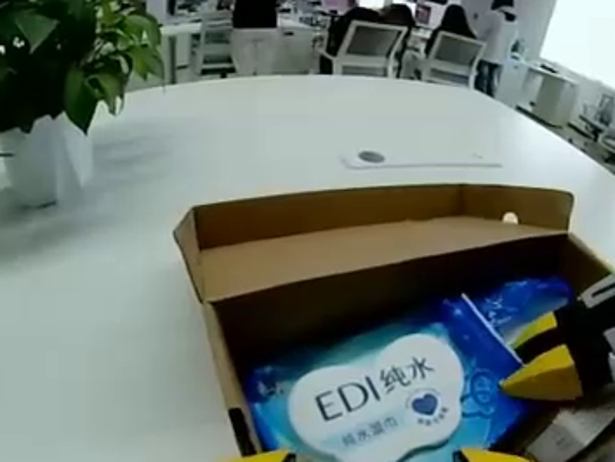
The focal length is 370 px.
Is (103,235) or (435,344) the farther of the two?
(103,235)

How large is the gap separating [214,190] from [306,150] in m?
0.170

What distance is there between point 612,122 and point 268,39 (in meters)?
3.470

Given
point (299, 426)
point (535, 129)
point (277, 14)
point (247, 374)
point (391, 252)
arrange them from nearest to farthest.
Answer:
point (299, 426) < point (247, 374) < point (391, 252) < point (535, 129) < point (277, 14)

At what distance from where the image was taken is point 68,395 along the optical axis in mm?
218

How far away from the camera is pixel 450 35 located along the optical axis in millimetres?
2663

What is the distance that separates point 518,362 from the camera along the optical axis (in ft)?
0.615

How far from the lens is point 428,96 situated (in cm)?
93.4

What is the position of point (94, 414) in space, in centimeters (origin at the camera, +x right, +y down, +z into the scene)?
(-16.1, 11.9, 20.8)

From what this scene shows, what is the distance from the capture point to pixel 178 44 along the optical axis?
288.0cm

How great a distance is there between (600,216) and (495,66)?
3391 mm

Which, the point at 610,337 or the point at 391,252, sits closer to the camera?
the point at 610,337

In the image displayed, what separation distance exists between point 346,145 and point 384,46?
7.533ft

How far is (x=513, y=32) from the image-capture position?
290.8 centimetres

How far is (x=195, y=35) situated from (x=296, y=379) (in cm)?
319.1

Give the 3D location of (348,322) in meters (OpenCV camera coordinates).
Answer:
(0.025, 0.056, 0.221)

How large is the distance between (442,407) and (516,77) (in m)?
4.570

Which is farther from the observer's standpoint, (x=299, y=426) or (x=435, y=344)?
(x=435, y=344)

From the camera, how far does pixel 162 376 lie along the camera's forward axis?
240mm

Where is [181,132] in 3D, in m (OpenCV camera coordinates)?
(-0.227, -0.178, 0.613)

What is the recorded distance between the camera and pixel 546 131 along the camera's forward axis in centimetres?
86.4

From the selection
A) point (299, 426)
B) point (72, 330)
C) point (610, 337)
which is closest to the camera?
point (610, 337)

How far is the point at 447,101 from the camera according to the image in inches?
35.91
